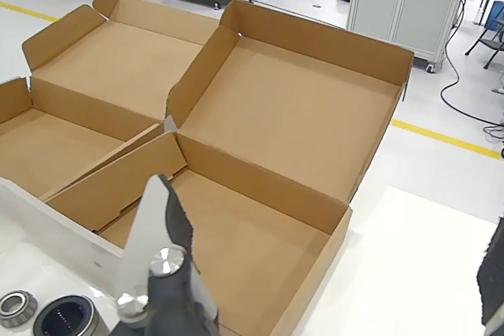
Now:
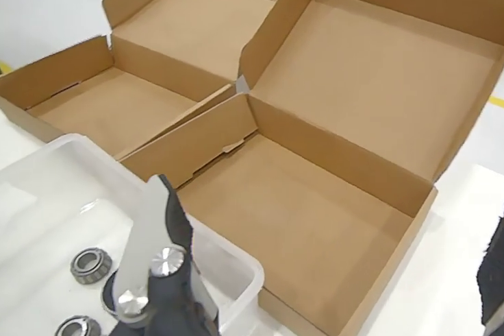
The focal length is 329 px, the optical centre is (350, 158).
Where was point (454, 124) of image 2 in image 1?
[363, 152]
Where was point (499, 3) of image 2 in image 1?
[392, 53]
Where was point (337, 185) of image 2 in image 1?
[264, 213]
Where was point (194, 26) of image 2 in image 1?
[120, 68]
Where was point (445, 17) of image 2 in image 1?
[352, 63]
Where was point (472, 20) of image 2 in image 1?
[373, 66]
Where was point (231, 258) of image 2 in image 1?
hidden
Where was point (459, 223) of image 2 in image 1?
[375, 238]
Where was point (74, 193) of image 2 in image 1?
out of view
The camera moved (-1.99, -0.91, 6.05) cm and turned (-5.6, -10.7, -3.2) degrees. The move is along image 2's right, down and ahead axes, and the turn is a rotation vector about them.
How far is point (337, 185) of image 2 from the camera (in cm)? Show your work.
Match in image 1: (264, 213)
Lens distortion: small
Corrected for the turn = (264, 213) rotated by (5.6, 10.7, 3.2) degrees = (326, 176)
Shift in x = 326 - 337 = -11 px
Pixels from centre = 326 - 350 = -24 px
Depth = (focal length * move right - pixels from centre * move ahead) / shift = (329 * (-1.99) - (-24) * 6.05) / (-11) = (-654.71 - (-145.2)) / (-11) = -509.51 / (-11) = 46.3 cm
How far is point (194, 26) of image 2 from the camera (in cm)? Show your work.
Match in image 1: (120, 68)
Lens distortion: too large to triangulate
Depth ~ 59.2 cm
